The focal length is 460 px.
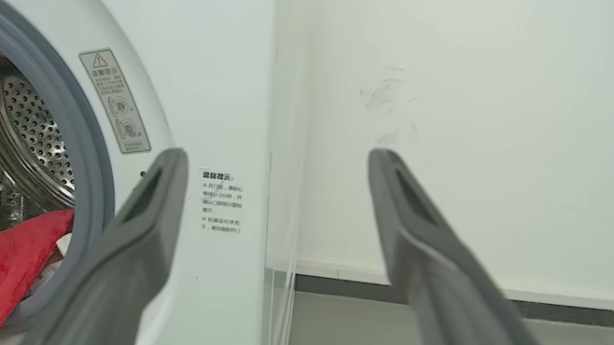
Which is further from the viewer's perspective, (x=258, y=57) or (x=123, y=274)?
(x=258, y=57)

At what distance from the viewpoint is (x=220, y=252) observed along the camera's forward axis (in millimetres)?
348

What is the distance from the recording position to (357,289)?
107.6 centimetres

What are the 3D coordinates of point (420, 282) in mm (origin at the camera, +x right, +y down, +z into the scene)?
(20, 19, 84)

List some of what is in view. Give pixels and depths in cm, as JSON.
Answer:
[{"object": "white wall", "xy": [496, 39], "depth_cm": 87.3}]

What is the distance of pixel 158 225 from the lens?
8.4 centimetres

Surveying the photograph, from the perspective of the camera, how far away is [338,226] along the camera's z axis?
3.399 ft

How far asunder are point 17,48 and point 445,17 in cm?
75.6

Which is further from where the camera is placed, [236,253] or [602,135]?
[602,135]

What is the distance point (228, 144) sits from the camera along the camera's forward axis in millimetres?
318

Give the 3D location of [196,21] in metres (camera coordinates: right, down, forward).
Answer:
(-0.073, -0.099, 0.290)

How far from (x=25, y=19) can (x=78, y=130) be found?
91mm

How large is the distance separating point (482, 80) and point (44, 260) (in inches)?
31.54

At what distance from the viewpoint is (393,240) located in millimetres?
92

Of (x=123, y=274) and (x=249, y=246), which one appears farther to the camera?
(x=249, y=246)

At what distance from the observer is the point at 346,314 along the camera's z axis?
1031mm

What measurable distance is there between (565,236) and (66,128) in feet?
3.19

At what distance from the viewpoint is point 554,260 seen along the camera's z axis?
1.00m
